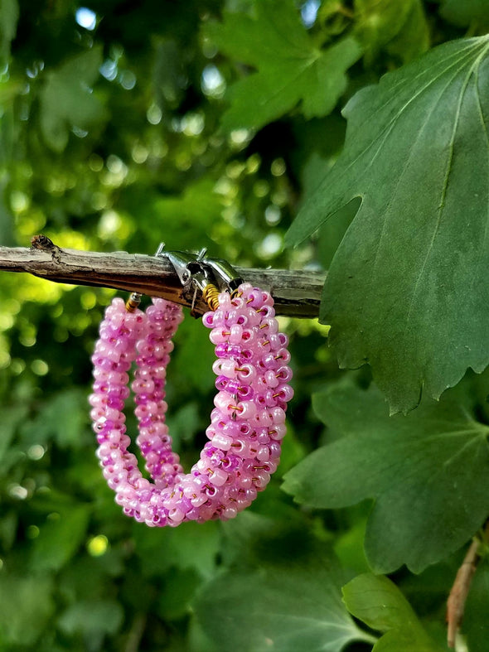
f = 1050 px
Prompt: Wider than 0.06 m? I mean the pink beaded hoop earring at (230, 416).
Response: no

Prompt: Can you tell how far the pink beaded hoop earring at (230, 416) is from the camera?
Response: I'd say 148 mm.

